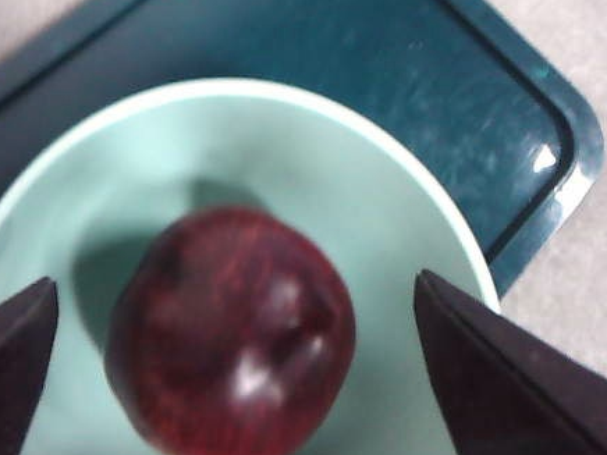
From the end effector fingertips to the bowl seen at x=174, y=149 it is 0.059 metres.
